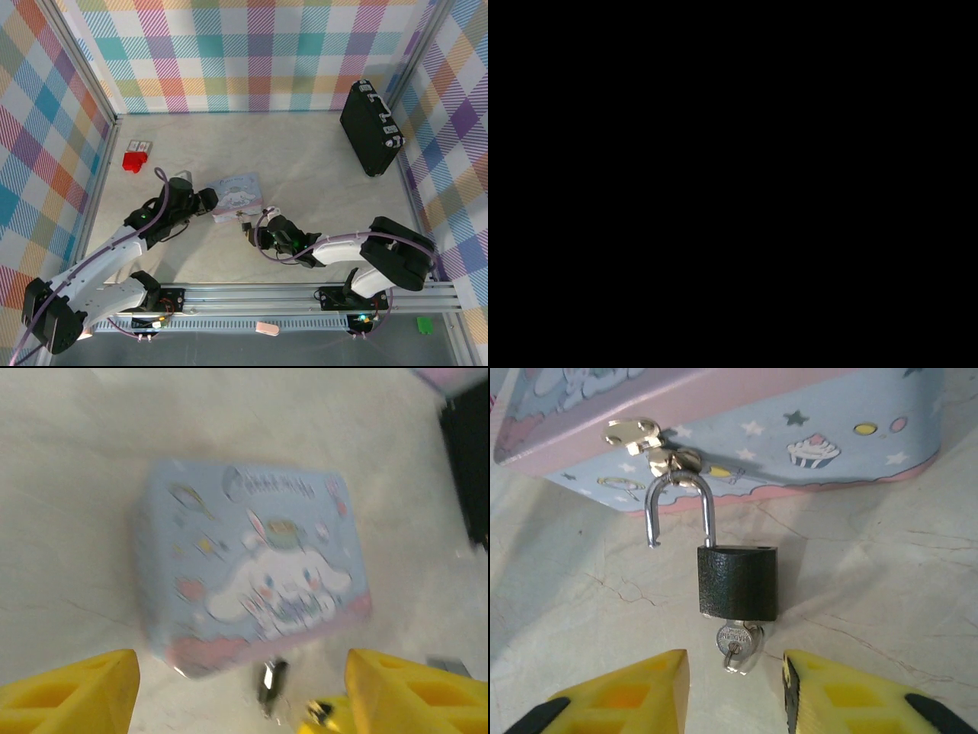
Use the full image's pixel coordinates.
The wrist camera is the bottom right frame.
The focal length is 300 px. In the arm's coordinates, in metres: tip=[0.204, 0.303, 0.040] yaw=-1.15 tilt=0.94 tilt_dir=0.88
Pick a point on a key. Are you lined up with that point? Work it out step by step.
Key: pixel (738, 641)
Spot straight below the gripper: (776, 663)
Gap right in the image ≈ -0.012 m
Gap up in the image ≈ 0.009 m
Image right, in the arm's axes = (cos(yaw), sin(yaw)) = (cos(-1.15), sin(-1.15)) = (0.408, -0.913)
Image up, in the arm's axes = (-sin(yaw), cos(yaw)) = (0.913, 0.408)
Move = gap right × image right + gap up × image up = -0.012 × (0.408, -0.913) + 0.009 × (0.913, 0.408) = (0.003, 0.015) m
New position = tip + move = (0.204, 0.303) + (0.003, 0.015) = (0.207, 0.318) m
Distance to move = √(0.003² + 0.015²) = 0.015 m
Lined up (within 0.02 m)? 0.015 < 0.02, so yes
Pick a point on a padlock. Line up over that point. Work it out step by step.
Padlock: pixel (738, 583)
Spot straight below the gripper: (776, 663)
Gap right in the image ≈ -0.003 m
Gap up in the image ≈ 0.029 m
Image right, in the arm's axes = (cos(yaw), sin(yaw)) = (cos(-1.15), sin(-1.15)) = (0.408, -0.913)
Image up, in the arm's axes = (-sin(yaw), cos(yaw)) = (0.913, 0.408)
Move = gap right × image right + gap up × image up = -0.003 × (0.408, -0.913) + 0.029 × (0.913, 0.408) = (0.025, 0.015) m
New position = tip + move = (0.204, 0.303) + (0.025, 0.015) = (0.229, 0.318) m
Distance to move = √(0.025² + 0.015²) = 0.029 m
Lined up before the move (within 0.02 m)? 0.029 ≥ 0.02, so no
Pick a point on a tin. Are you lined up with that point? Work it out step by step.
Tin: pixel (810, 436)
Spot straight below the gripper: (776, 663)
Gap right in the image ≈ 0.034 m
Gap up in the image ≈ 0.067 m
Image right, in the arm's axes = (cos(yaw), sin(yaw)) = (cos(-1.15), sin(-1.15)) = (0.408, -0.913)
Image up, in the arm's axes = (-sin(yaw), cos(yaw)) = (0.913, 0.408)
Move = gap right × image right + gap up × image up = 0.034 × (0.408, -0.913) + 0.067 × (0.913, 0.408) = (0.075, -0.004) m
New position = tip + move = (0.204, 0.303) + (0.075, -0.004) = (0.279, 0.299) m
Distance to move = √(0.075² + (-0.004)²) = 0.075 m
Lined up (within 0.02 m)? 0.075 ≥ 0.02, so no
